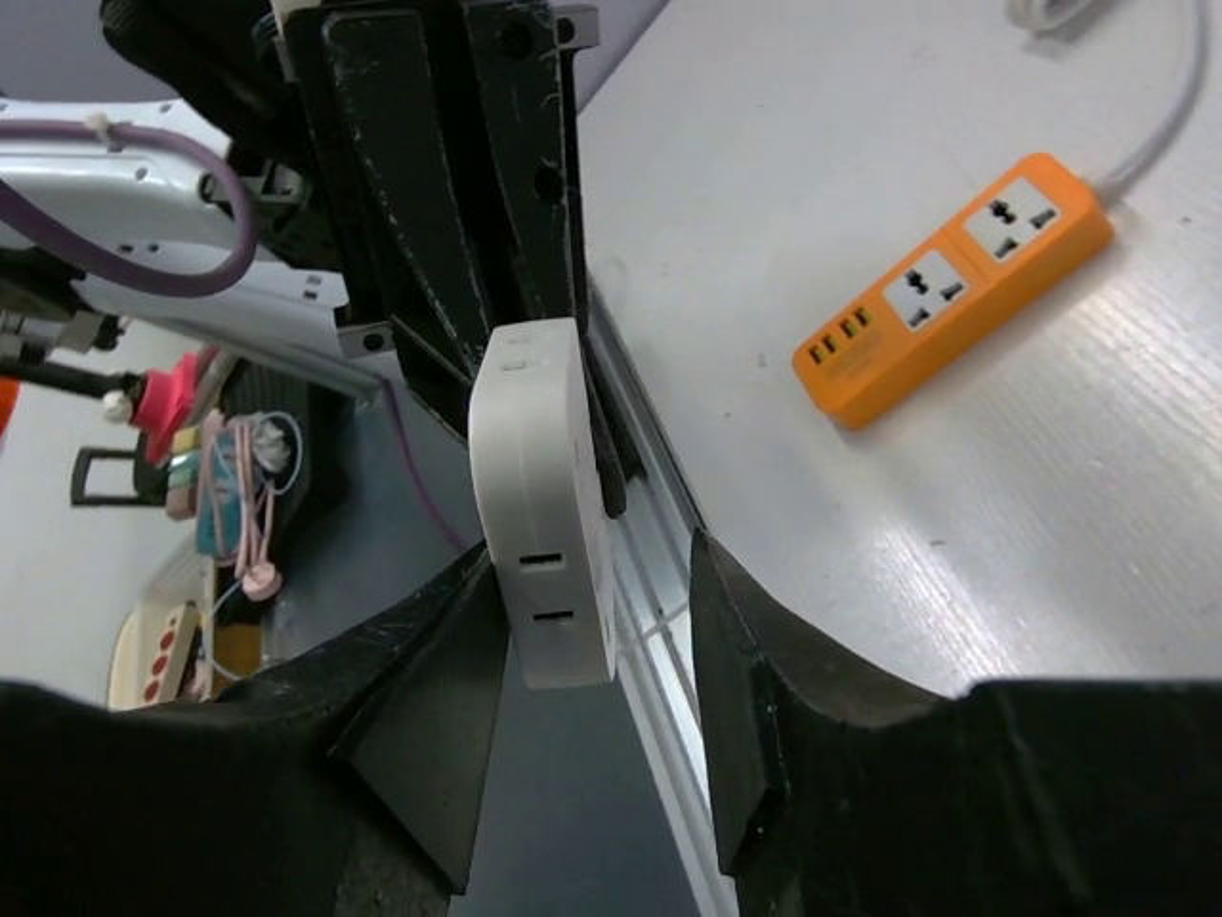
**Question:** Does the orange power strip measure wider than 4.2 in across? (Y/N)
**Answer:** N.

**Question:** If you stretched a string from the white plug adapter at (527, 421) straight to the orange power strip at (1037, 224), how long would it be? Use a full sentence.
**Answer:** The distance separating the white plug adapter at (527, 421) and the orange power strip at (1037, 224) is roughly 12.7 in.

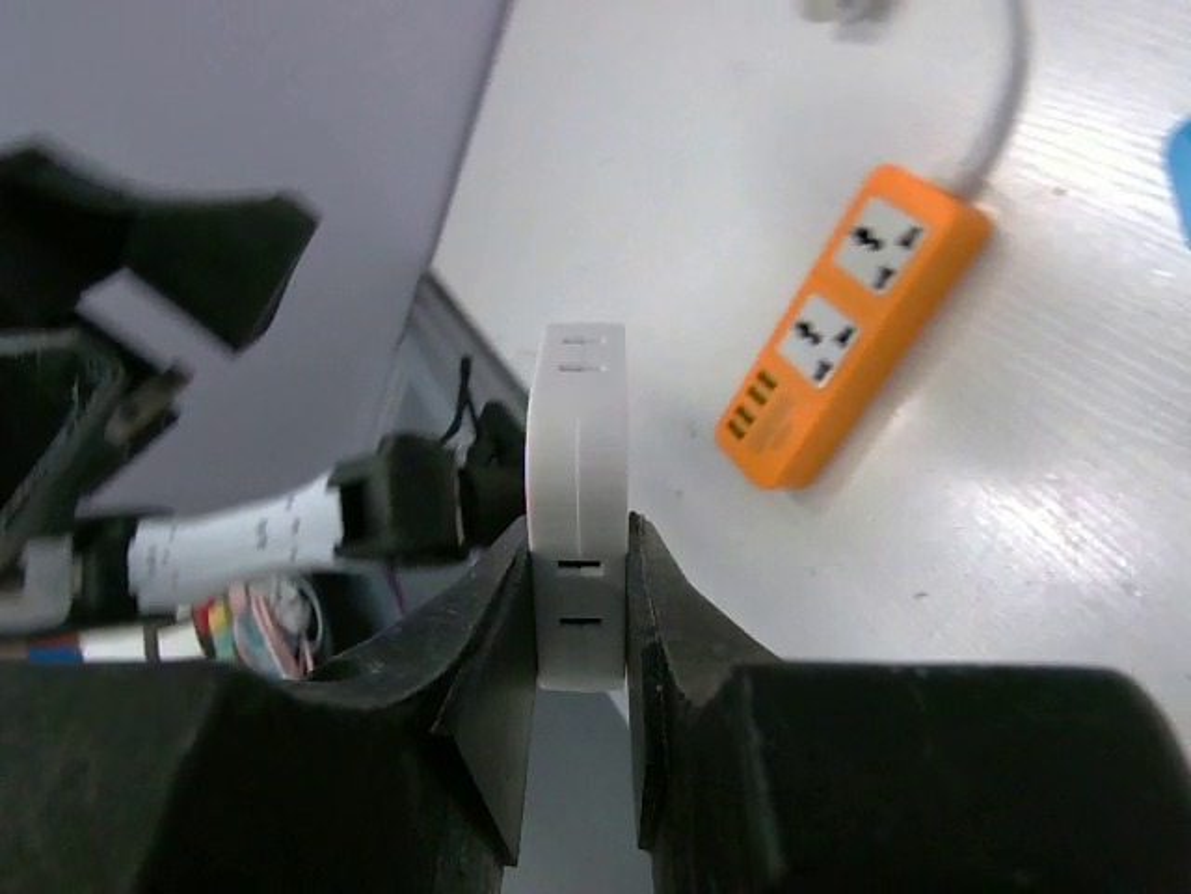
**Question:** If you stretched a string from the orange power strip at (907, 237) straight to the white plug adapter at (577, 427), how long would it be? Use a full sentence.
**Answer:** The distance separating the orange power strip at (907, 237) and the white plug adapter at (577, 427) is roughly 9.6 in.

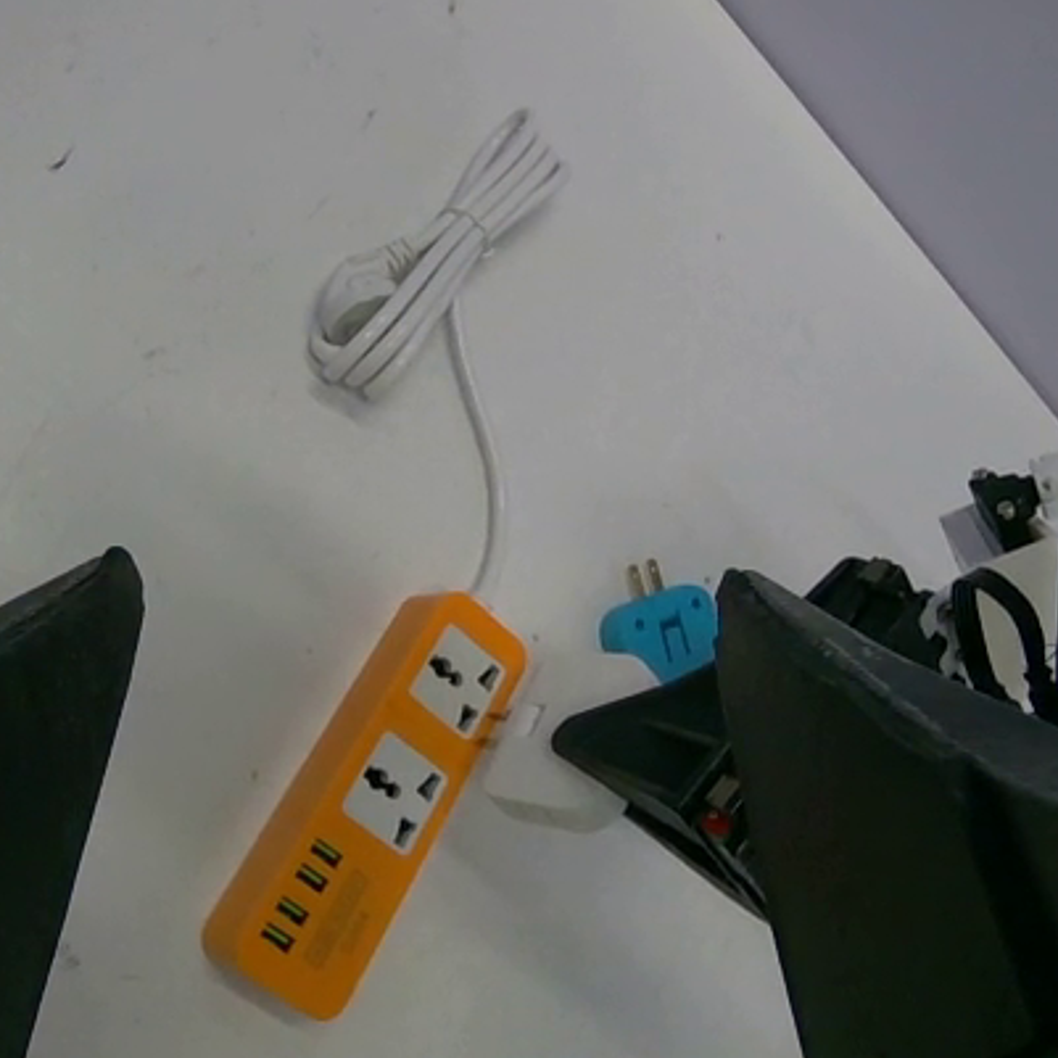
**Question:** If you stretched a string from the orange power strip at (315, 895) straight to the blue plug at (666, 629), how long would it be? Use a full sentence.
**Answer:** The distance separating the orange power strip at (315, 895) and the blue plug at (666, 629) is roughly 8.4 in.

